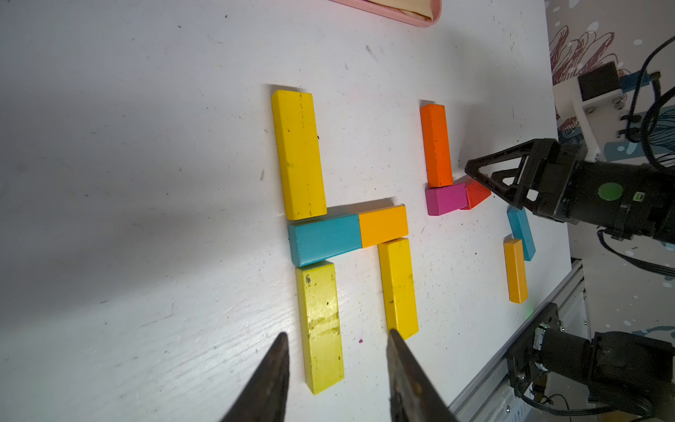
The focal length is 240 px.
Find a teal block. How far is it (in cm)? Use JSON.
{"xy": [322, 239], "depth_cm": 18.6}
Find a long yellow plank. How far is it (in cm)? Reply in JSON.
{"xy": [394, 251], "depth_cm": 22.8}
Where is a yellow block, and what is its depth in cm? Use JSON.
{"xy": [291, 104], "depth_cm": 17.7}
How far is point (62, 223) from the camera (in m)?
0.122
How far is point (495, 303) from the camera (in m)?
0.355
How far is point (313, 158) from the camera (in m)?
0.185
